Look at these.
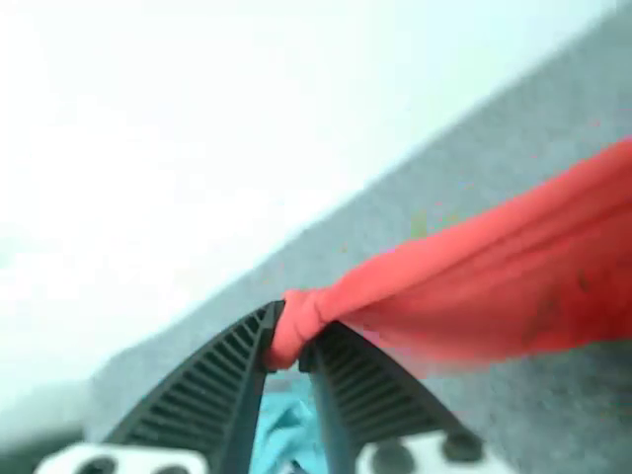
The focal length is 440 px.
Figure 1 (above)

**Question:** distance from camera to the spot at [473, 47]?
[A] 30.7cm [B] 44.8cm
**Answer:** B

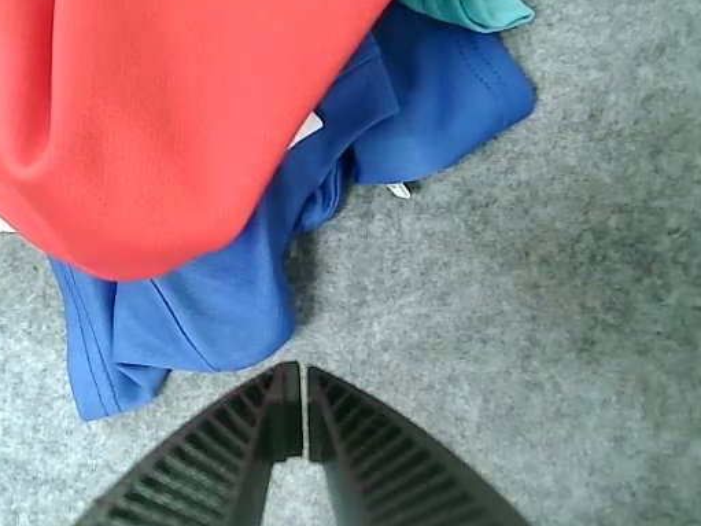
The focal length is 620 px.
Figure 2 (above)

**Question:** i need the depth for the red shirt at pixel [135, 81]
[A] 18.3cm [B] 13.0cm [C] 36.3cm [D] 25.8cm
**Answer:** B

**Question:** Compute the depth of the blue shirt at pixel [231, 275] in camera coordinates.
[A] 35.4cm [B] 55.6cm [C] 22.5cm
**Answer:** C

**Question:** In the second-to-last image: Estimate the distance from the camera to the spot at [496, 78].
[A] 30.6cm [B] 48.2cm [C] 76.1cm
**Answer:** B

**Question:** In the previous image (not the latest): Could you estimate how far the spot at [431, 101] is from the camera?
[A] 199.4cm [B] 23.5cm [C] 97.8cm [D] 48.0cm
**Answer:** D

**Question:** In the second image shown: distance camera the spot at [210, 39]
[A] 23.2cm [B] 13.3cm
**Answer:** B

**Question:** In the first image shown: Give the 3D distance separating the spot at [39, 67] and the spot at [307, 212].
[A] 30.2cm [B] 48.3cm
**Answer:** A

